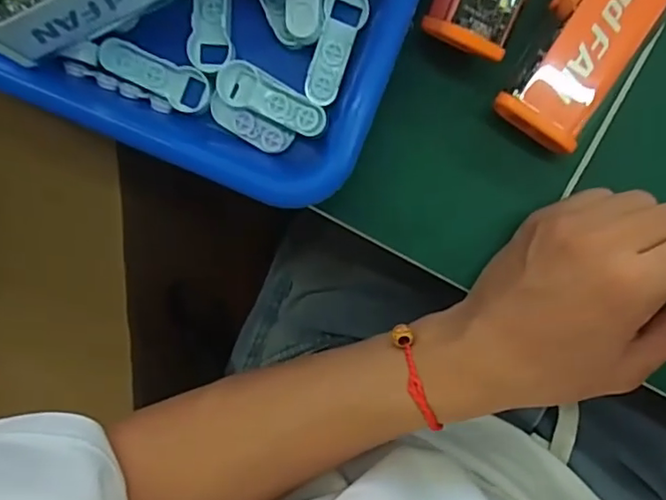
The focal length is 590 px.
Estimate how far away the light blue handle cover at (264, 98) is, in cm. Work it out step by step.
Edge pixels: (217, 73), (325, 127)
Real size ≈ 5.3 cm
Size in the image = sqrt((325 - 217)^2 + (127 - 73)^2) = 121 px
Depth = focal length * real size / size in the image = 590 * 5.3 / 121 = 25.8 cm
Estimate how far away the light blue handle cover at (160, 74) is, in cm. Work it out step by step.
Edge pixels: (97, 53), (209, 100)
Real size ≈ 5.3 cm
Size in the image = sqrt((209 - 97)^2 + (100 - 53)^2) = 121 px
Depth = focal length * real size / size in the image = 590 * 5.3 / 121 = 25.8 cm
